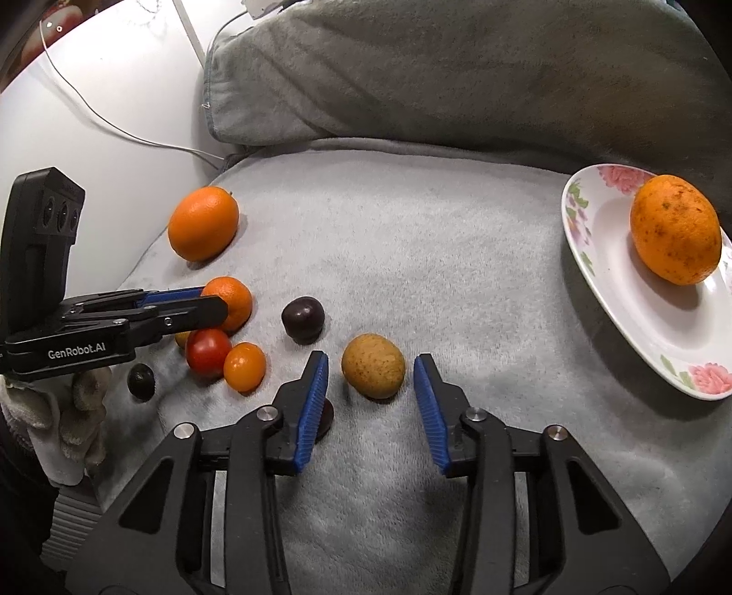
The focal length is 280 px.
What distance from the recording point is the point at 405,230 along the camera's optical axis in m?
0.188

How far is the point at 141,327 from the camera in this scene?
0.338 ft

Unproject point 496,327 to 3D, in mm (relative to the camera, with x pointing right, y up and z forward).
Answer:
(64, -19, 130)

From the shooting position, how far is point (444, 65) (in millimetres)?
166

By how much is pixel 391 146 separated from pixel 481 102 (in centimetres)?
11.1

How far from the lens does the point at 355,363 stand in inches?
4.58

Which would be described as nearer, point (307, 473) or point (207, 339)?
point (307, 473)

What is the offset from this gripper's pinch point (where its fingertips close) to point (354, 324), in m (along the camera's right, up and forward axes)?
(-0.008, 0.017, 0.024)

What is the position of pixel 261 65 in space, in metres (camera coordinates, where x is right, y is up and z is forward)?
(-0.132, 0.276, 0.247)

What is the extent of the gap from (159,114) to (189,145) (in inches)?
3.01

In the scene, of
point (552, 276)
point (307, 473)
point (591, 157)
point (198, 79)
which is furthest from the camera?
point (198, 79)

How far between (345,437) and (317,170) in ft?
0.842

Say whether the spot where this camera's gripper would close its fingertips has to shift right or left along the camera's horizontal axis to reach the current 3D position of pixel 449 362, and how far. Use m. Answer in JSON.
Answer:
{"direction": "right", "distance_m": 0.037}

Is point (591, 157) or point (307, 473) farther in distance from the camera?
point (591, 157)

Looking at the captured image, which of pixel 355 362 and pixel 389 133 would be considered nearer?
pixel 355 362

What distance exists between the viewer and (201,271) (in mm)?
229

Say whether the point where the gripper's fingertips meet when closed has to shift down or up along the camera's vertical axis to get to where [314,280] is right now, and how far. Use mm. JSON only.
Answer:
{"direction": "up", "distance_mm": 42}

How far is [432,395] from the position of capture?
0.091 metres

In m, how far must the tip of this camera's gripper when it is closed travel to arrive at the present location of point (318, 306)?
0.044

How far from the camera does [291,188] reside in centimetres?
27.0

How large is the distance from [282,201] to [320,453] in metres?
0.229

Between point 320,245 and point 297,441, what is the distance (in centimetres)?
15.3

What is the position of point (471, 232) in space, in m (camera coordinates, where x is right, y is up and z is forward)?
(0.067, 0.037, 0.171)

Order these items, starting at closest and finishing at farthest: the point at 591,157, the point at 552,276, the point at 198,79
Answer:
the point at 552,276, the point at 591,157, the point at 198,79

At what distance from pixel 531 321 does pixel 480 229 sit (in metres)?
0.073

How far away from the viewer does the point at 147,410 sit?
0.145 m

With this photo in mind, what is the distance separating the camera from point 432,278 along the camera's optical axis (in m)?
0.158
